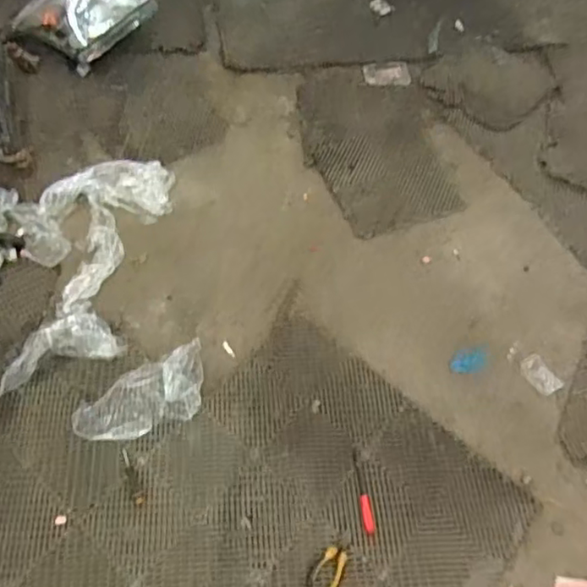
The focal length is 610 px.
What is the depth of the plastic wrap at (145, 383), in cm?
161.7
